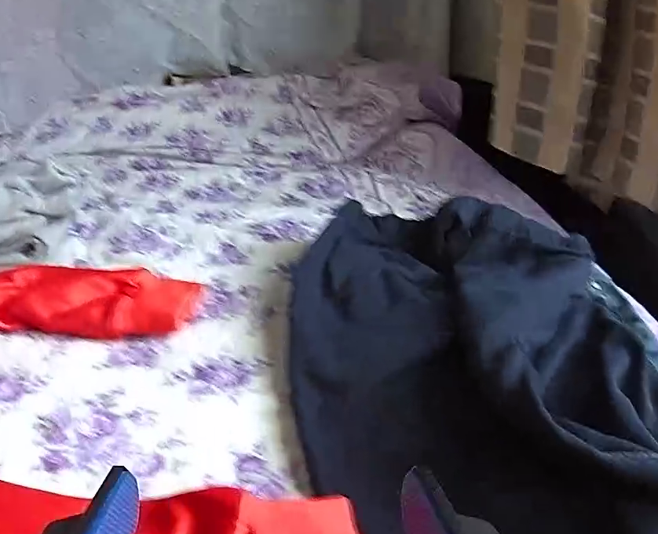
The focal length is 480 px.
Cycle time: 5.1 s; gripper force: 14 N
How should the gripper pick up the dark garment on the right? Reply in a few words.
Pinch a fold and lift slowly.
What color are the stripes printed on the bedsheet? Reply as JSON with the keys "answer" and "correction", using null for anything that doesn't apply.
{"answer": null, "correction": "The bedsheet has a purple floral print, not stripes."}
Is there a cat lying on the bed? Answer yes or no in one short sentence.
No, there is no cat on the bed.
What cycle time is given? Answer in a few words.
5.1 s
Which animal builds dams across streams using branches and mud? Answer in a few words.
The beaver
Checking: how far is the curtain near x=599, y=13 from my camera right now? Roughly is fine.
Approximately 474 millimeters.
